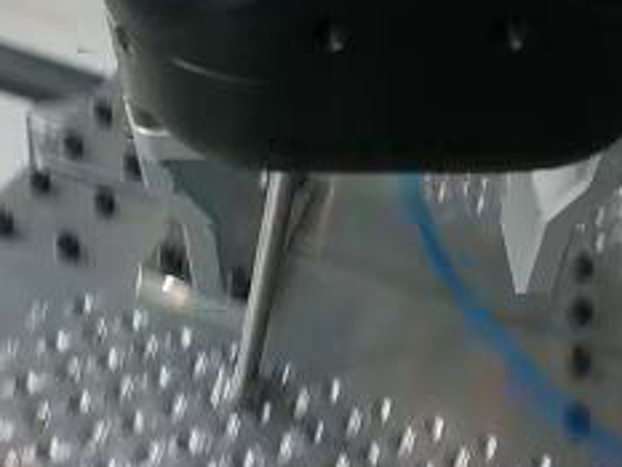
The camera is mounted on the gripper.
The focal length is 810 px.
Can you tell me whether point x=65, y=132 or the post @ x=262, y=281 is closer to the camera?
the post @ x=262, y=281

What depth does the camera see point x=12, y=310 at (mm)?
about 305mm

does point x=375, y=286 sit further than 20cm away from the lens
yes

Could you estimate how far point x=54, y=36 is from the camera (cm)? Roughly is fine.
about 173cm

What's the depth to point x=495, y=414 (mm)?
about 309mm

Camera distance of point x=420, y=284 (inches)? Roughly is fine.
about 14in

